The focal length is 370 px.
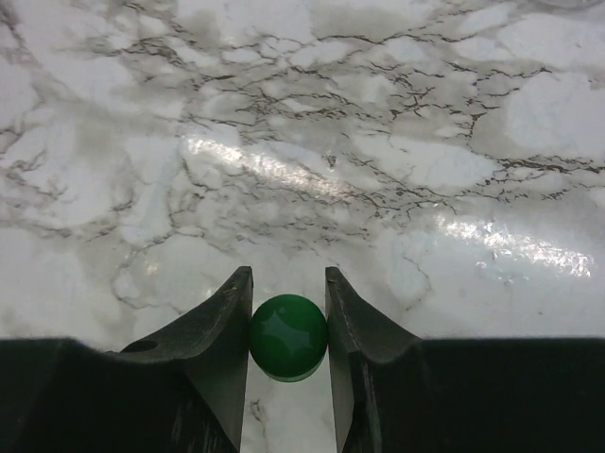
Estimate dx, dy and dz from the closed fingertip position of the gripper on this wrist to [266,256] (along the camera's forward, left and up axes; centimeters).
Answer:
(6.8, 1.7, 0.3)

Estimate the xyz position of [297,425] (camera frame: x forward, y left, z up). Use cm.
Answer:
(21.0, 0.4, -11.2)

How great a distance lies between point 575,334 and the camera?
7.13 inches

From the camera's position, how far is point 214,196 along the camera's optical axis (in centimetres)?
22.5

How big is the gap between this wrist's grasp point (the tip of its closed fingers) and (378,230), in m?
0.074

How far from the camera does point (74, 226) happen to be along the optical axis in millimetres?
246

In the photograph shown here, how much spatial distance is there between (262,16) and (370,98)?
0.277 ft

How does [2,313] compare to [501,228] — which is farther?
[2,313]

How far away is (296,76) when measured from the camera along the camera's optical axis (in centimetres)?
21.6

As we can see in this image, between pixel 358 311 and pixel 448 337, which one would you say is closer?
pixel 358 311

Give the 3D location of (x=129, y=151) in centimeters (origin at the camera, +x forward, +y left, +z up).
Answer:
(23.9, 11.4, 5.0)

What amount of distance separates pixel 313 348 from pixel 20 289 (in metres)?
0.237

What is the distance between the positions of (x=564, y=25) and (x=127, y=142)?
0.257m

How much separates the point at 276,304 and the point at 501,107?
6.11 inches

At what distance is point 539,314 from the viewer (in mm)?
185

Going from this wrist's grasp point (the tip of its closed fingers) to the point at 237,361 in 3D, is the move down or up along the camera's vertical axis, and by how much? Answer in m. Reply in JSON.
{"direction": "down", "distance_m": 0.020}

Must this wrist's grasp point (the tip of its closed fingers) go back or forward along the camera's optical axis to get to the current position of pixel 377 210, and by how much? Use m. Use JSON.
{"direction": "forward", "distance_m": 0.055}

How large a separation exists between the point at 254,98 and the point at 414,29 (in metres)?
0.097

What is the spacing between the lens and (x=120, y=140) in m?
0.240

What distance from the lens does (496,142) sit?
0.191 meters

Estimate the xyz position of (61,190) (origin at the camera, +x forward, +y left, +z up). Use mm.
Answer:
(249, 165, 26)

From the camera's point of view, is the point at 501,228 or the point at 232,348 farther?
the point at 501,228

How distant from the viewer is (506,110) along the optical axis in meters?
0.191

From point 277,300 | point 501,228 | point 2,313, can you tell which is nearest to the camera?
point 277,300

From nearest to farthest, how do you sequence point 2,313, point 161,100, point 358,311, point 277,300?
point 358,311, point 277,300, point 161,100, point 2,313

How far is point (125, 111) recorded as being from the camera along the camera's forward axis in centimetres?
24.0

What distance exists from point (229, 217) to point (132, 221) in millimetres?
67
